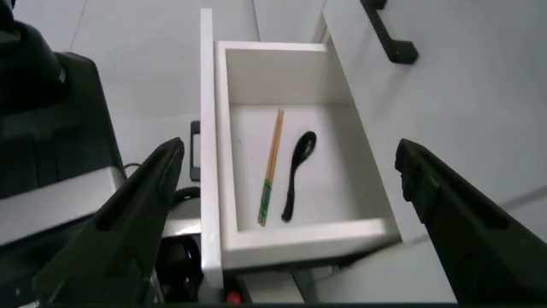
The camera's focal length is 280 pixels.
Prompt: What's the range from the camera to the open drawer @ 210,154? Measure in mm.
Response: The open drawer @ 210,154 sits about 301 mm away.

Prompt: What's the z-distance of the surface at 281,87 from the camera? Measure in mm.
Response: Around 518 mm.

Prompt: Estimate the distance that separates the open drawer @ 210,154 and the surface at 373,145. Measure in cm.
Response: ~18.6 cm

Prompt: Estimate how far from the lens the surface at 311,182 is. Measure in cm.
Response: It's 47.5 cm away.

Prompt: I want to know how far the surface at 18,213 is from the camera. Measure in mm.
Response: Approximately 295 mm.

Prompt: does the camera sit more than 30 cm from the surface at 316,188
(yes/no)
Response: yes

